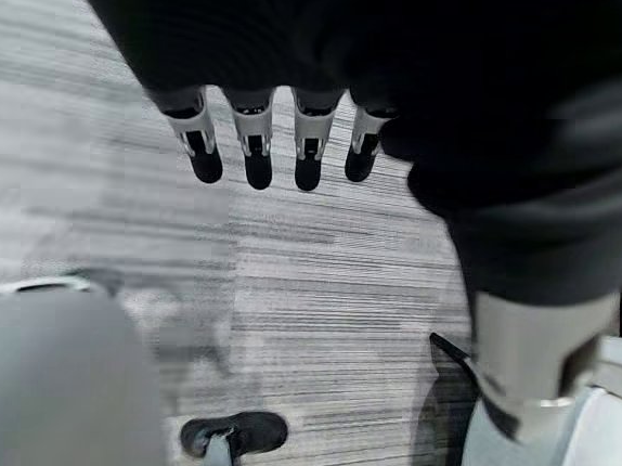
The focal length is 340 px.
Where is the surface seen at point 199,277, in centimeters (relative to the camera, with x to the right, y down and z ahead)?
(-20.3, 8.3, 61.0)

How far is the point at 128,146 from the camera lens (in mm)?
598

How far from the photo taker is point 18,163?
1.789 ft

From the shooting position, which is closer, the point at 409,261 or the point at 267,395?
the point at 267,395

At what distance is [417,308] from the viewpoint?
75.7cm

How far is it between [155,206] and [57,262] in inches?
6.93

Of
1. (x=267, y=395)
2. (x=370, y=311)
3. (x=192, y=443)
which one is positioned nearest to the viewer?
(x=192, y=443)

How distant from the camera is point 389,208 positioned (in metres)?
0.757

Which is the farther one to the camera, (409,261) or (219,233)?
(409,261)

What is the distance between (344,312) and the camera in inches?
27.43

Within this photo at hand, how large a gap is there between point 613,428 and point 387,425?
0.403 meters

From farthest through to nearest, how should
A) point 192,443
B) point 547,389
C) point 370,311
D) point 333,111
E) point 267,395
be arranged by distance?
point 370,311 > point 267,395 > point 192,443 > point 333,111 > point 547,389

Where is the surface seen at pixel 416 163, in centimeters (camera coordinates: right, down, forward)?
(1.9, -1.3, 6.4)

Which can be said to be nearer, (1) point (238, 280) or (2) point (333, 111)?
(2) point (333, 111)

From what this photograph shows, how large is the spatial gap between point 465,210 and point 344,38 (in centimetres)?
3.5

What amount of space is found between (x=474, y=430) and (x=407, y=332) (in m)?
0.224

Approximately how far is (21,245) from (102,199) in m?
0.139

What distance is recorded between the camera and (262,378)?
2.056 feet

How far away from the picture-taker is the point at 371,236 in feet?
2.411

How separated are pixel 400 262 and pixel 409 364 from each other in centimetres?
22.7

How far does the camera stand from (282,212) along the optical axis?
674mm

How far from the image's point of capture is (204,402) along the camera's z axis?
0.588 metres

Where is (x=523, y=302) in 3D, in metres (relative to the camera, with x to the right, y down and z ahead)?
(0.044, 0.015, 0.071)
